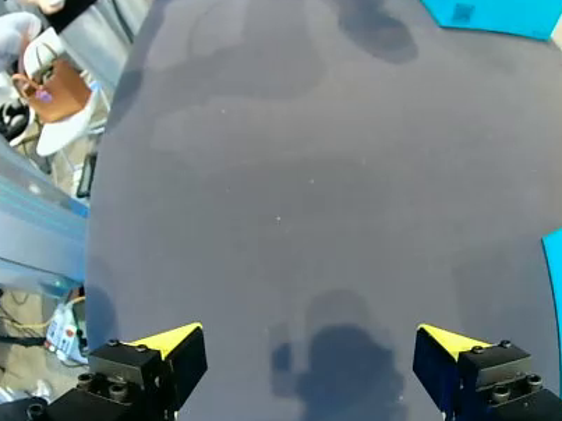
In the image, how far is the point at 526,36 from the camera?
1.228ft

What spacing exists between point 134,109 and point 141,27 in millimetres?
325

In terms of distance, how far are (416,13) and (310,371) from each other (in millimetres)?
619

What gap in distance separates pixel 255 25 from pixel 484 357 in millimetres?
585

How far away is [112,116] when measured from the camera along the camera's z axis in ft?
1.555

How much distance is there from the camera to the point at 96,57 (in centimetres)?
91.6

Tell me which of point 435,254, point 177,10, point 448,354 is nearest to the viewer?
point 448,354

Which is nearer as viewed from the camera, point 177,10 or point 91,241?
point 91,241

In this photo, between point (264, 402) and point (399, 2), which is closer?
point (264, 402)

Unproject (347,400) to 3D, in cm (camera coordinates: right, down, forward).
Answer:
(6.7, 20.3, 25.9)

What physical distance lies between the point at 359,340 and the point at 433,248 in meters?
0.131

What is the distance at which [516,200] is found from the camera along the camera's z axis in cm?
28.8

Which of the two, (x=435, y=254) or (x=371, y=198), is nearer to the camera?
(x=435, y=254)

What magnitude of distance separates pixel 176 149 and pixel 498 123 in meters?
0.474

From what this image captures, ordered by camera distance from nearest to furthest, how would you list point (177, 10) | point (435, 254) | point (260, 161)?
point (435, 254) < point (260, 161) < point (177, 10)

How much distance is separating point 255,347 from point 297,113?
30.1 centimetres

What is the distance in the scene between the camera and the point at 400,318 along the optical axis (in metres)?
0.278

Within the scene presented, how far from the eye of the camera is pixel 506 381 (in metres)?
0.055

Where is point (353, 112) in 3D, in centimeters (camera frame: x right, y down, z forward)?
(9.5, -13.3, 37.2)

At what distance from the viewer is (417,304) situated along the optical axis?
0.915ft

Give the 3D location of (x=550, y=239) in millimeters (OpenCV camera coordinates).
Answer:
(341, 33, 256)

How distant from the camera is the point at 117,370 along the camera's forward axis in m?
0.065

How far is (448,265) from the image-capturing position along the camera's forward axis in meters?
0.285
